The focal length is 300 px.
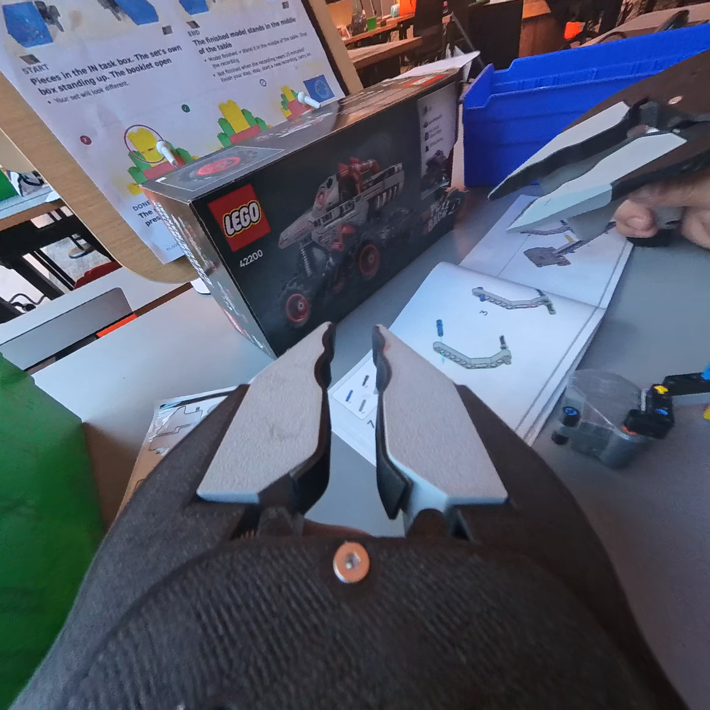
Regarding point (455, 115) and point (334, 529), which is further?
point (455, 115)

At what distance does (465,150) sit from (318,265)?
0.30m

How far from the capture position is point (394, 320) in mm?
258

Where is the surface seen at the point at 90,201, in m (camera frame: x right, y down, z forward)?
(-0.211, -0.122, 0.238)

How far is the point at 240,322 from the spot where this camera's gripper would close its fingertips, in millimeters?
145

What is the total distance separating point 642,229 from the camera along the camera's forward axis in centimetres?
25.3

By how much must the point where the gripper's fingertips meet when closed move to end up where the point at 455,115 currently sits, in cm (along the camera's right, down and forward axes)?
(9.3, -20.7, 12.3)

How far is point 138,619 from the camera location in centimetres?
4.4

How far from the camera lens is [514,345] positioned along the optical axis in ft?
0.69

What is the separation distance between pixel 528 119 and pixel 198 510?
1.554 feet

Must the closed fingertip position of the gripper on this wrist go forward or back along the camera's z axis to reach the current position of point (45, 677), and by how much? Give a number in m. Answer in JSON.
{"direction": "back", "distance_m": 0.111}

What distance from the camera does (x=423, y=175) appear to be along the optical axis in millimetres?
279

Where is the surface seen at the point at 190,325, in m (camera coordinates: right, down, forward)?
(-0.181, -0.032, 0.328)

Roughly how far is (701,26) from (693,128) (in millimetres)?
375

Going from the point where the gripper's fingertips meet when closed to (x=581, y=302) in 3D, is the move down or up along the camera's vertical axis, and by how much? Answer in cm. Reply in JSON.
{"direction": "up", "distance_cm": 2.3}

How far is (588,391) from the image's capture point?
0.549 ft

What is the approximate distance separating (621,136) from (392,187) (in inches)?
6.71

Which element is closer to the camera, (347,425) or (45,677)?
(45,677)

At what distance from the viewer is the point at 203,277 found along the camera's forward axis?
9.74 inches

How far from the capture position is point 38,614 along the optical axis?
0.12 metres

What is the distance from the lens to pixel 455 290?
247 mm

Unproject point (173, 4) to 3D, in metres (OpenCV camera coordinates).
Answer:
(-0.158, -0.305, 0.259)

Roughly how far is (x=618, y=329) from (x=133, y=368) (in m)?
0.42

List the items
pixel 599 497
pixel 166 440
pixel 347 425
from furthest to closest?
pixel 166 440
pixel 347 425
pixel 599 497

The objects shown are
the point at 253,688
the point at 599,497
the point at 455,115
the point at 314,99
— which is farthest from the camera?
the point at 314,99

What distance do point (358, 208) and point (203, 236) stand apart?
122 millimetres

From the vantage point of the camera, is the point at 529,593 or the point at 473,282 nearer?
the point at 529,593
